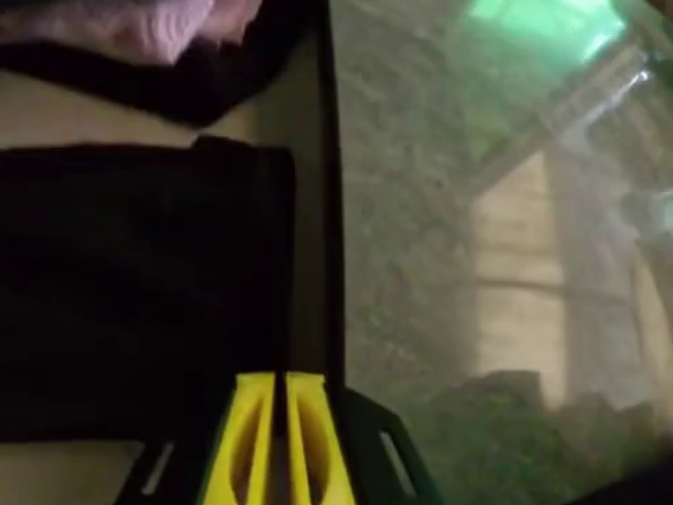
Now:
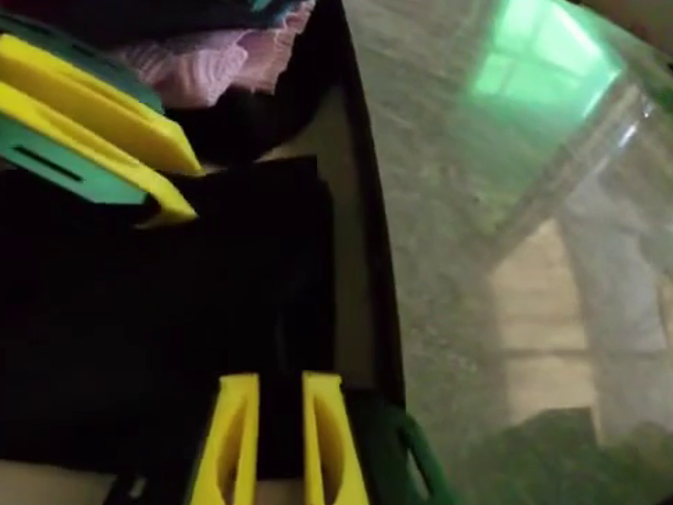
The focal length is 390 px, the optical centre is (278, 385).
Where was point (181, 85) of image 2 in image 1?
[140, 42]
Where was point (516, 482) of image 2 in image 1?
[443, 463]
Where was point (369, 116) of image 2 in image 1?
[336, 84]
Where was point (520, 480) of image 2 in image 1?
[447, 461]
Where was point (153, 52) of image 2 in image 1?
[111, 1]
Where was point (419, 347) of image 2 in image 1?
[362, 338]
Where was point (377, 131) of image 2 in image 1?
[343, 103]
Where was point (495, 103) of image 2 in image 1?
[476, 72]
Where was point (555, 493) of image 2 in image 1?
[479, 473]
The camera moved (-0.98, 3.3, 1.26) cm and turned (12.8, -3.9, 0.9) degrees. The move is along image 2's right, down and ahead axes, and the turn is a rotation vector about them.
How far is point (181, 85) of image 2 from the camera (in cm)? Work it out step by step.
Match in image 1: (140, 42)
Lens distortion: too large to triangulate
Estimated depth ≈ 20.4 cm
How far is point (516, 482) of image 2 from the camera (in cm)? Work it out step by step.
Match in image 1: (443, 463)
Lens distortion: too large to triangulate
Estimated depth ≈ 14.8 cm
